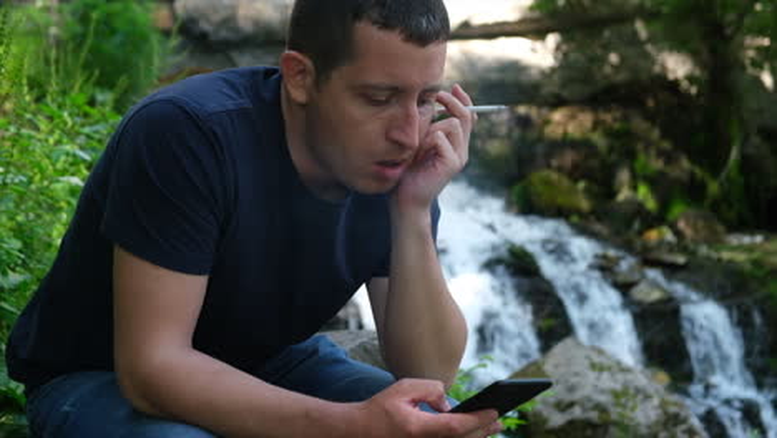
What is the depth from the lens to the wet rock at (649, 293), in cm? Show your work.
Edge pixels: (628, 294), (670, 294)
True span parallel to the image plane ≈ 36.6 cm
Span in the image = 670 - 628 = 42 px
Focal length ≈ 970 px
Depth = focal length * true span / span in the image = 970 * 36.6 / 42 = 845.3 cm
